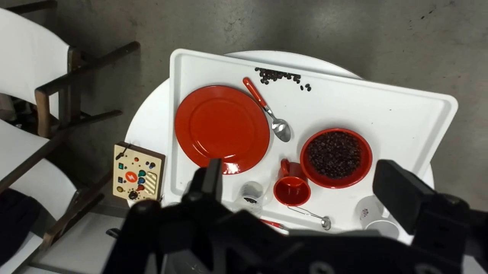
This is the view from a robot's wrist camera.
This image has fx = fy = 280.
### If a visual-servo error is the white mug's pixel position minus the red handle's, does the x part of that error point right or left?
A. left
B. right
B. right

### Would a robot that believes the white mug is further left than the red handle in this view be mistaken?
A. no
B. yes
B. yes

### In a Cartesian frame with y pointing up over the image, would subtracting the y of the red handle from the y of the white mug give a negative or positive number?
A. negative
B. positive
A. negative

